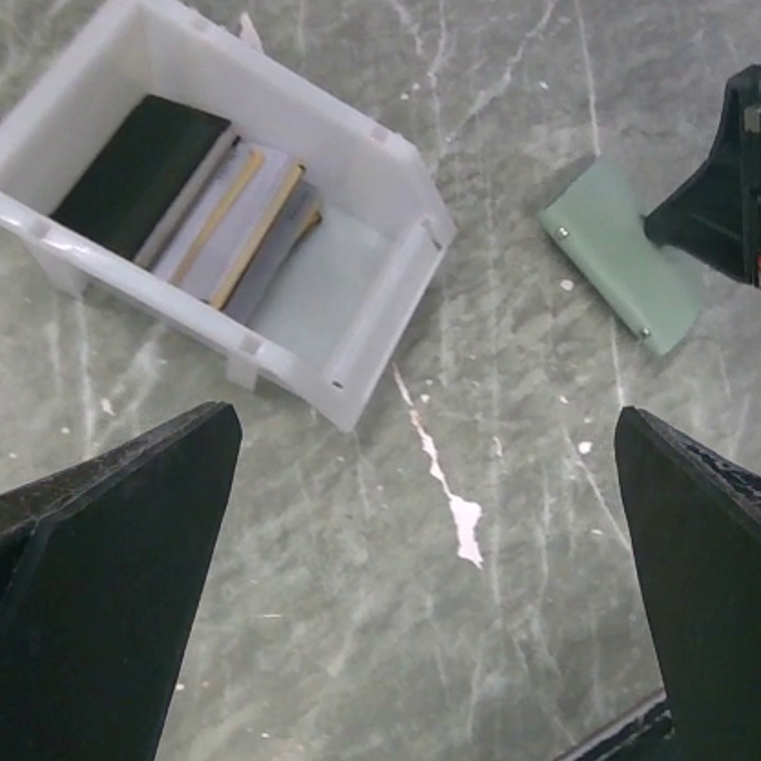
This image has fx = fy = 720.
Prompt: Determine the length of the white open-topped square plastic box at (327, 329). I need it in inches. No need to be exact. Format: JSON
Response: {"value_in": 7}

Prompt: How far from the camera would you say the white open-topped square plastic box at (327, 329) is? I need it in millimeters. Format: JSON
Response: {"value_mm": 372}

